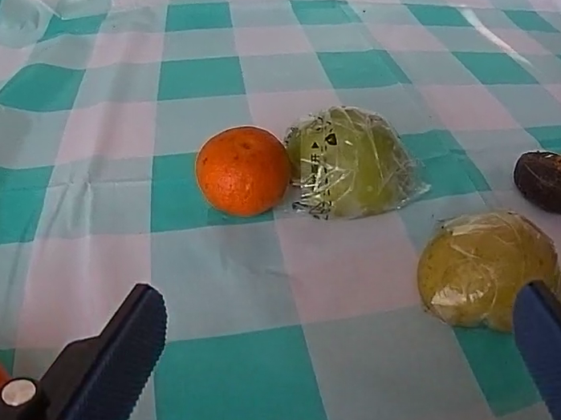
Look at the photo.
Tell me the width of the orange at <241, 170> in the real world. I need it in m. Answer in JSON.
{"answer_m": 0.041}
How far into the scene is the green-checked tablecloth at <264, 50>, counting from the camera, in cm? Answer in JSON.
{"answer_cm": 36.4}
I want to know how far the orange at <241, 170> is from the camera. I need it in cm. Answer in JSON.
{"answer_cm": 20.5}
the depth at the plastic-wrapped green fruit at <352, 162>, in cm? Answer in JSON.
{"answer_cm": 21.8}
